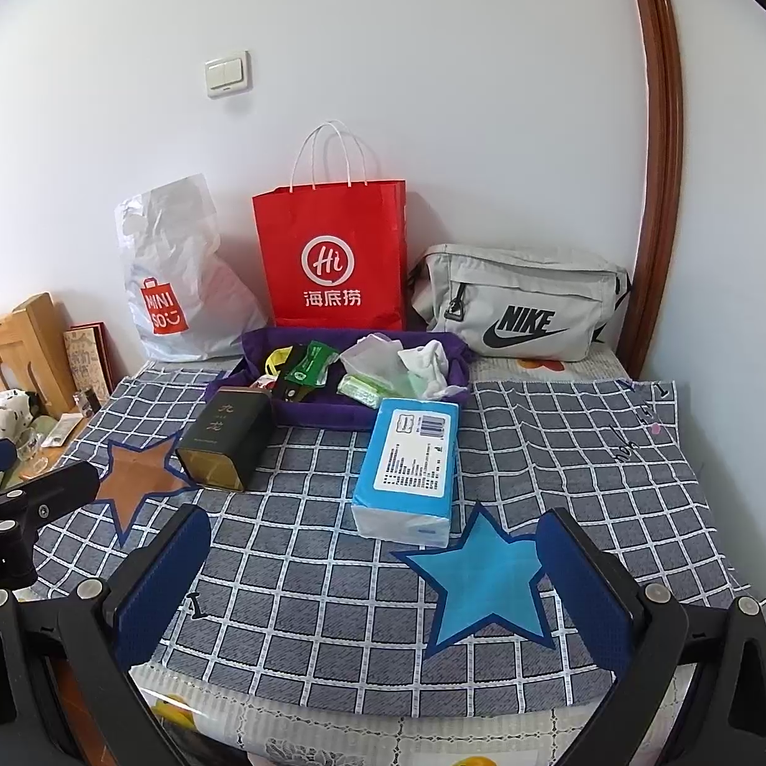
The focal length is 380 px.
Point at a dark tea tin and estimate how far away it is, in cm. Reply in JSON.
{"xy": [227, 439], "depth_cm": 39.4}
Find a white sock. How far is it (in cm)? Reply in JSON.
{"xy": [432, 361], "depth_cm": 52.9}
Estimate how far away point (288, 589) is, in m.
0.316
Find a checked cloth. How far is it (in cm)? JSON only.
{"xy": [553, 448], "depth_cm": 44.3}
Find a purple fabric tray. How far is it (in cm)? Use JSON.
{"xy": [304, 414], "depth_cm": 48.2}
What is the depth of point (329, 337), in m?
0.639
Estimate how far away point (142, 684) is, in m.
0.223
